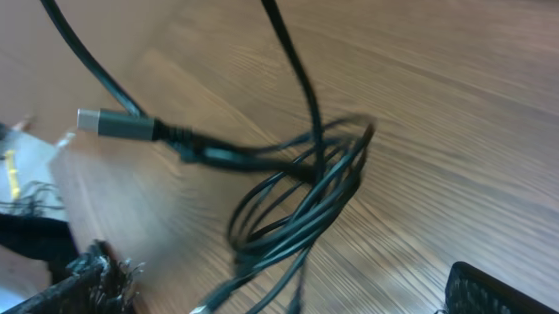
Q: Which one is deeper in the image, pixel (394, 294) or pixel (309, 0)?
A: Pixel (309, 0).
Q: How far away does pixel (181, 85) sit from the point where this was shot?
A: Roughly 0.755 m.
Q: Along the viewing direction, how far away is pixel (202, 79)?
A: Roughly 0.726 m.
Q: What is the distance between the camera and pixel (152, 154)?
A: Roughly 0.693 m.
Q: Okay, pixel (462, 202) versus pixel (493, 289): which one's closer to the camera?
A: Pixel (493, 289).
Q: how far away is pixel (181, 85) from pixel (152, 154)
A: Roughly 0.176 m.
